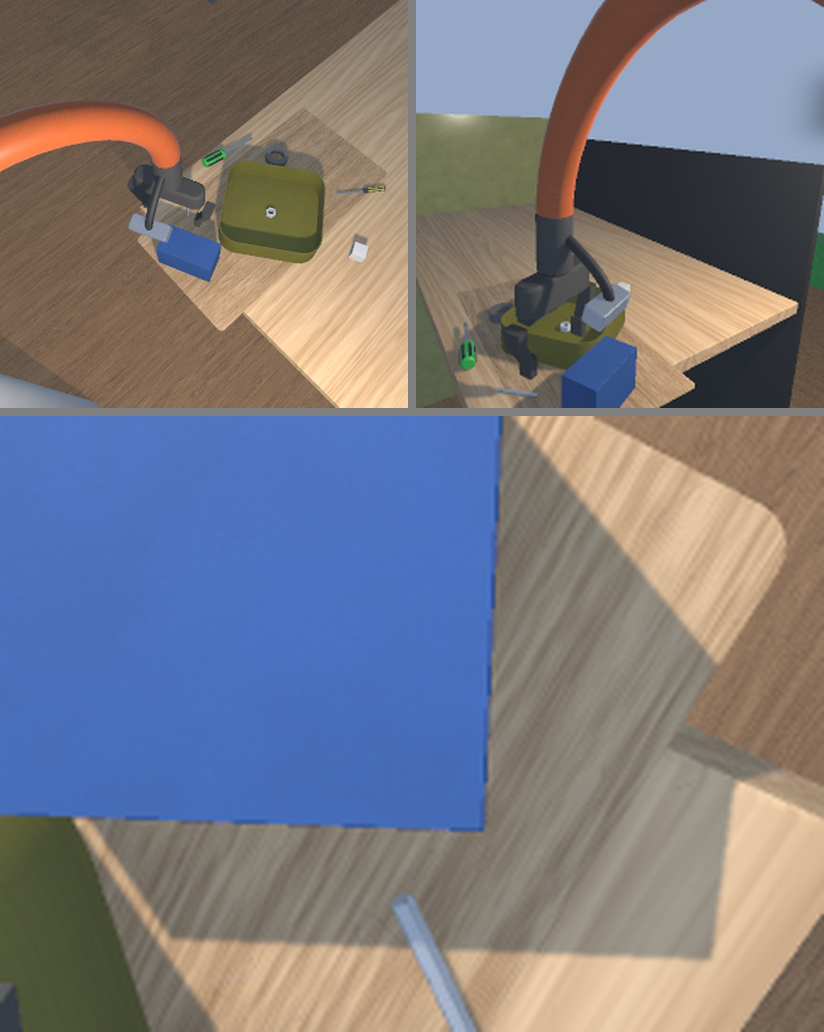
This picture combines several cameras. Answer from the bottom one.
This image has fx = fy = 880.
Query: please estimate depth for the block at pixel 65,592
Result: It's roughly 114 mm from the lens.
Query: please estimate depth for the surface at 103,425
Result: It's roughly 105 mm from the lens.
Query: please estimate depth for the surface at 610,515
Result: It's roughly 178 mm from the lens.
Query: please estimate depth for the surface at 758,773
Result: It's roughly 215 mm from the lens.
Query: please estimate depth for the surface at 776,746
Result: It's roughly 1208 mm from the lens.
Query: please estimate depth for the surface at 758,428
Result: It's roughly 1038 mm from the lens.
